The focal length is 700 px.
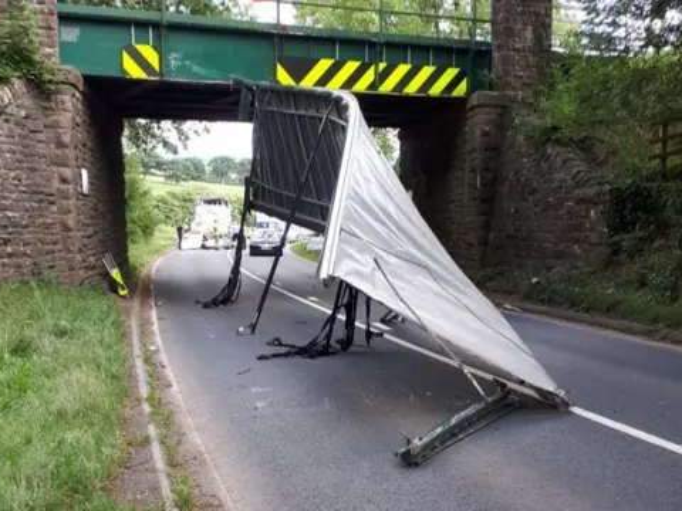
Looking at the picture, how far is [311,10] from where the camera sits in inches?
1199

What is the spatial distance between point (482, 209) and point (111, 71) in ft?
29.9

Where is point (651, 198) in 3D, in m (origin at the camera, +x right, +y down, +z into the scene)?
(5.60, -1.04, 12.89)

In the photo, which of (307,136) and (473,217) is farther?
(473,217)

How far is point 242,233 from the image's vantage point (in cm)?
1276

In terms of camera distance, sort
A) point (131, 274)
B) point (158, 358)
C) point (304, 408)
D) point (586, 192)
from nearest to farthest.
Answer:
point (304, 408), point (158, 358), point (586, 192), point (131, 274)

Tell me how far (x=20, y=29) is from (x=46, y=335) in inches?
301

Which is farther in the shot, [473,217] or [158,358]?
[473,217]

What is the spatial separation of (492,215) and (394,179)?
10071mm

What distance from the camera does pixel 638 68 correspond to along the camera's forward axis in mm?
11957

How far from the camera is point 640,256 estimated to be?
41.5ft

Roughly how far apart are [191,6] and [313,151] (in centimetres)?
1805

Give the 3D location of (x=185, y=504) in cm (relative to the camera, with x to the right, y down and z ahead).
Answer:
(-93, 150, 420)

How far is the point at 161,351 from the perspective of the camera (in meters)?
9.50

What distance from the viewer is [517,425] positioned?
5.96 meters

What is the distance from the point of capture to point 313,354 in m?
9.00

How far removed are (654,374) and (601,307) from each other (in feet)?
14.2

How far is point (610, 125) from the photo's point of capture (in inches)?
594

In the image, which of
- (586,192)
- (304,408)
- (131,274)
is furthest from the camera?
(131,274)

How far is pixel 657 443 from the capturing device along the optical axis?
5.45m

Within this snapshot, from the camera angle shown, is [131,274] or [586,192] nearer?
[586,192]

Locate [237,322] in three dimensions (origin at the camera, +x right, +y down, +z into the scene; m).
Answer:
(-1.79, 1.17, 12.20)

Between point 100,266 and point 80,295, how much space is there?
13.6ft
